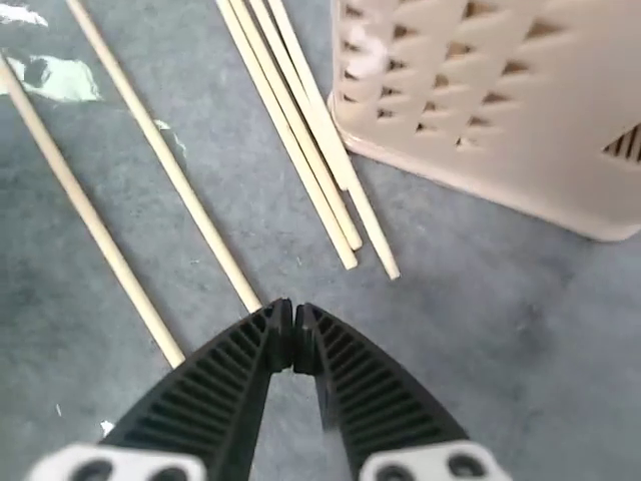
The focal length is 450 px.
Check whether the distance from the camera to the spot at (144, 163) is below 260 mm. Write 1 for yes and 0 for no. 1
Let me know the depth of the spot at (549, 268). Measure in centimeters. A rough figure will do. ~19 cm
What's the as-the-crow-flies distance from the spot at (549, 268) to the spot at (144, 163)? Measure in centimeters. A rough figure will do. ~18 cm
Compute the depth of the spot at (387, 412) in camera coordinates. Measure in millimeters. ~83 mm
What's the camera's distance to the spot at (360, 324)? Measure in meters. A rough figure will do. ~0.19 m
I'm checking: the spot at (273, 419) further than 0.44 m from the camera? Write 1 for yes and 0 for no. 0
